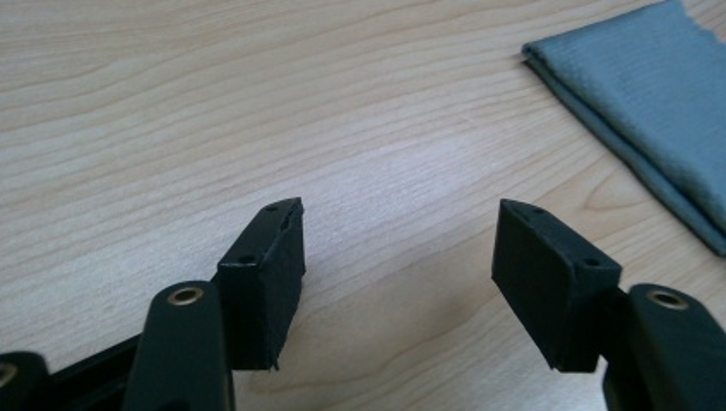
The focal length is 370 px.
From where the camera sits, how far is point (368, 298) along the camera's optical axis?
11.1 centimetres

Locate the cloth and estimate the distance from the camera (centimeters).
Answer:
(651, 95), 16.8 centimeters

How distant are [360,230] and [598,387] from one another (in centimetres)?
8.4

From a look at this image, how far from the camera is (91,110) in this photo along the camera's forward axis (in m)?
0.131

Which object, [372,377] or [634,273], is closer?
[372,377]

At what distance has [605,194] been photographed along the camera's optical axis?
0.143 m

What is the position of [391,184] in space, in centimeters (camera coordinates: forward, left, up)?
(13.2, -1.0, 0.8)

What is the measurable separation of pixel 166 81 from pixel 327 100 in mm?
62

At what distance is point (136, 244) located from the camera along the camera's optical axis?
0.110 metres

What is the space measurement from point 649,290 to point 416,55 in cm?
13.4

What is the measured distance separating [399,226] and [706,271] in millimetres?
111

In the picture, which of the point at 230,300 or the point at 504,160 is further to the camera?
the point at 504,160

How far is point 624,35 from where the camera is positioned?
176 mm

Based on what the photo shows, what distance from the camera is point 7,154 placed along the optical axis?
118 mm

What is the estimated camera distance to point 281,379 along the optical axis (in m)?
0.098

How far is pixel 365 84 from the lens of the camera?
0.155 m

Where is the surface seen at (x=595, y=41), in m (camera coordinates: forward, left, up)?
(0.169, -0.106, 0.075)

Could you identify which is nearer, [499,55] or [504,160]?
[504,160]
